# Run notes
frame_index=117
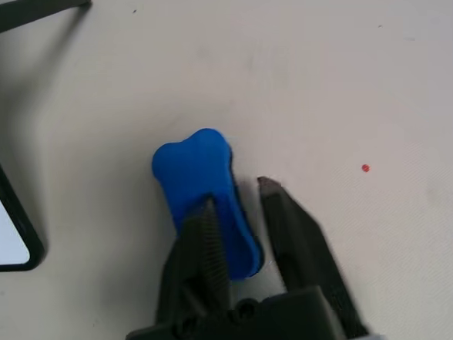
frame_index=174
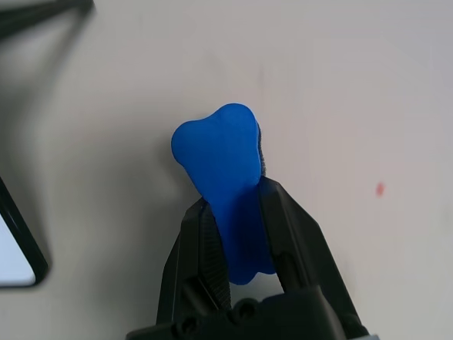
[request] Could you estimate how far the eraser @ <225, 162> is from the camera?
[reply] Approximately 0.12 metres.
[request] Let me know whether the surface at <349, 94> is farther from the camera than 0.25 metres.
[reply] Nope.
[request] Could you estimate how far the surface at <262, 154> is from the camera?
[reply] Roughly 0.12 metres from the viewpoint.
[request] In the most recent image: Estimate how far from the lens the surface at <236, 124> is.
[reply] It's 0.12 metres away.
